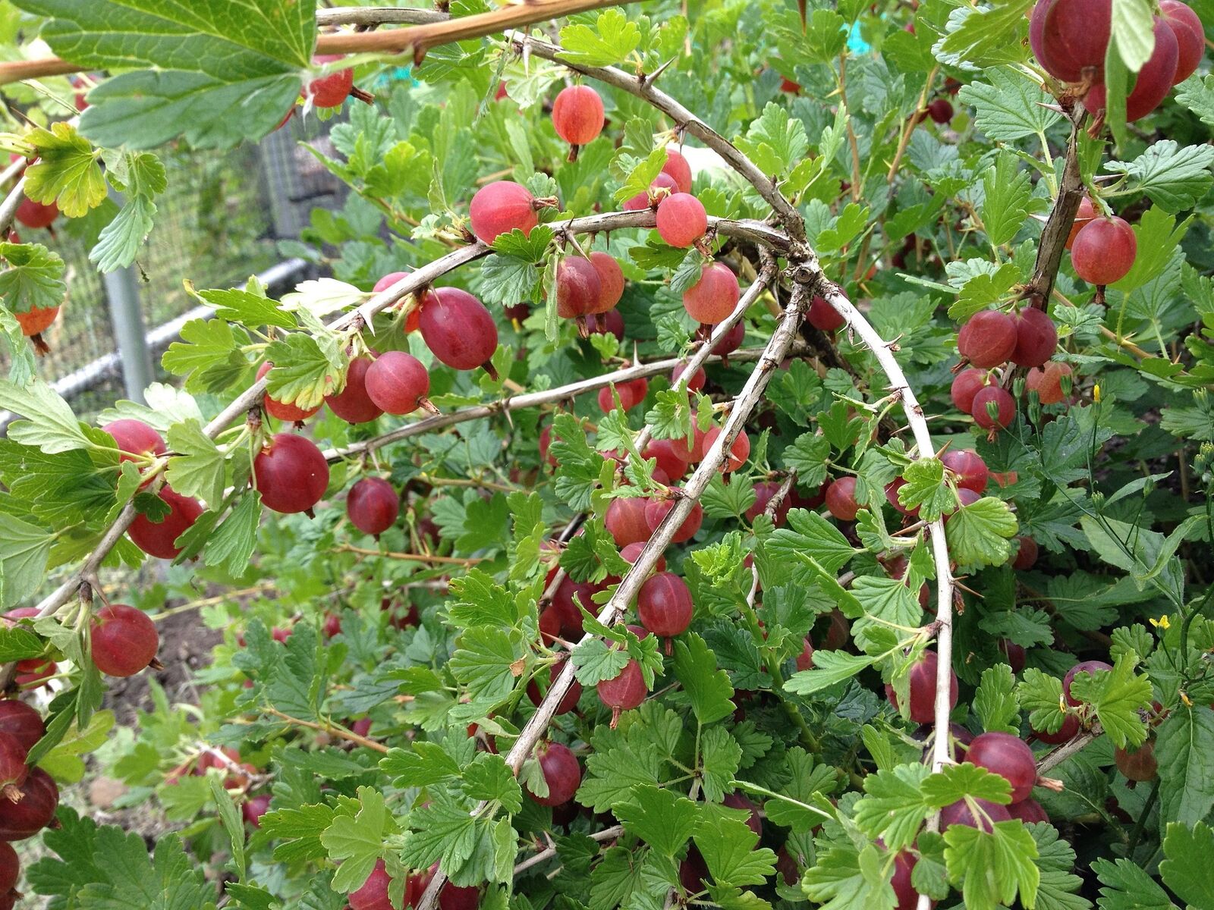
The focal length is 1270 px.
[request] Okay, the dark red gooseberry at x=1146, y=76 versus the berry on stem at x=290, y=473: which one's closer to the camera?
A. the dark red gooseberry
B. the berry on stem
[reply] A
[request] Out of the surface at x=870, y=612 and the surface at x=1038, y=450, which is closer in?
A. the surface at x=1038, y=450
B. the surface at x=870, y=612
[reply] B
[request] I'd like the distance from the camera to the surface at x=81, y=536.
A. 676 mm
B. 336 mm
[reply] B
[request] At what distance from the camera does the surface at x=254, y=101 appear?
A. 270 mm
B. 509 mm
[reply] A
[request] Roughly how far is the berry on stem at x=290, y=473 from the dark red gooseberry at x=1146, y=76 in the actual scene?
A. 226 mm
B. 135 mm
[reply] A
[request] how far between the surface at x=1038, y=450 and the surface at x=81, y=536
A. 494 mm
B. 148 mm
C. 270 mm
[reply] C
[request] Please estimate how far the surface at x=254, y=101 lies from the surface at x=870, y=612.
A. 121 mm
B. 79 mm
C. 184 mm
[reply] C
